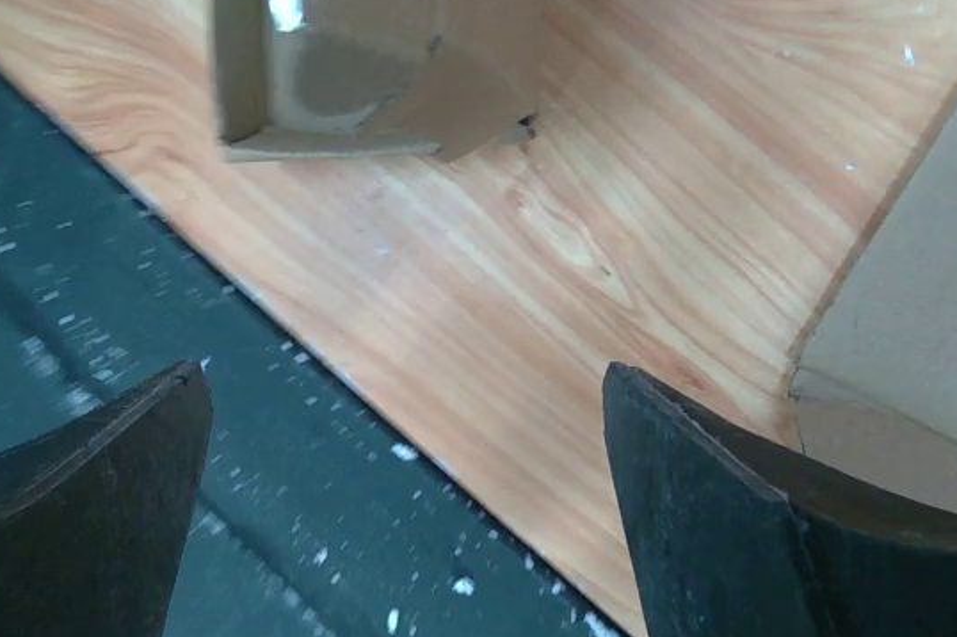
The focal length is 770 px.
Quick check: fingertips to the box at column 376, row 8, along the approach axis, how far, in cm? 0.8 cm
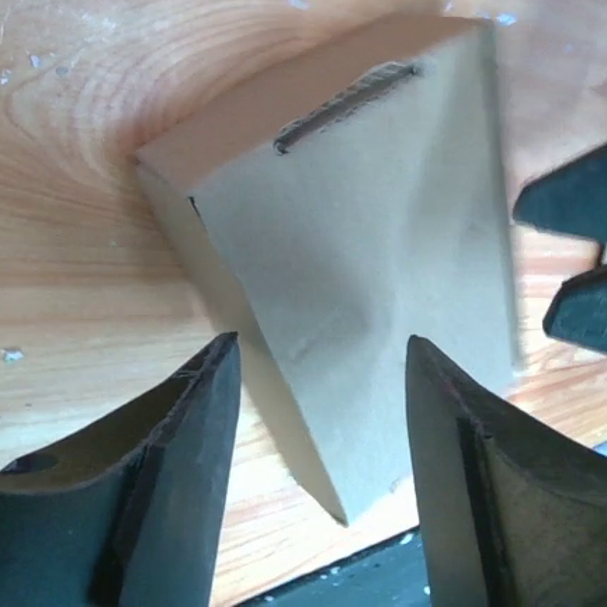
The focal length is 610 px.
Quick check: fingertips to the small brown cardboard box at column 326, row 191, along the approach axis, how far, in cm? 1.6 cm
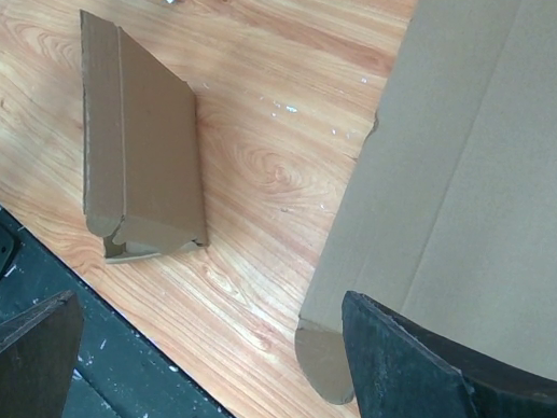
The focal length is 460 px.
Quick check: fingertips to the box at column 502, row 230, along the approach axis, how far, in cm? 10.2 cm
